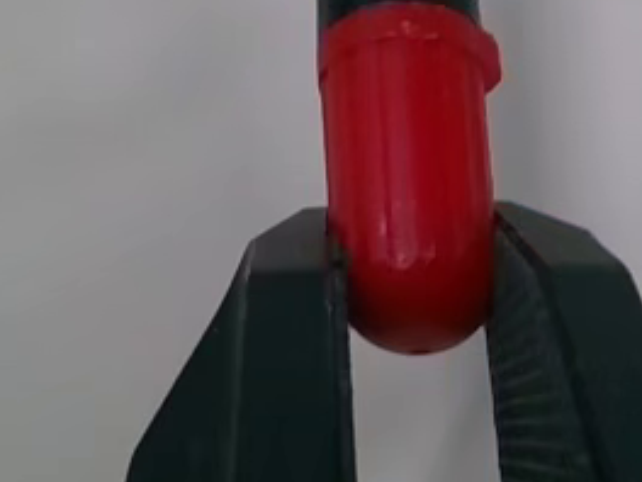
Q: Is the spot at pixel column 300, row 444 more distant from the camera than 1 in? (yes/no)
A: yes
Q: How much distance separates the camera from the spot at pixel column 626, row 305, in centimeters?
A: 7.4 cm
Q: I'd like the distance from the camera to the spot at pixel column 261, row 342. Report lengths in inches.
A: 2.8 in
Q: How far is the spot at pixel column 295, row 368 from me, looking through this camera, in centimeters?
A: 7.0 cm
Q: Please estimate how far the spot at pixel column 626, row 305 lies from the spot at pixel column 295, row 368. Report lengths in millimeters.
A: 26 mm
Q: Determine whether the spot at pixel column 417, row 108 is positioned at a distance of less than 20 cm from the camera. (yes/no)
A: yes
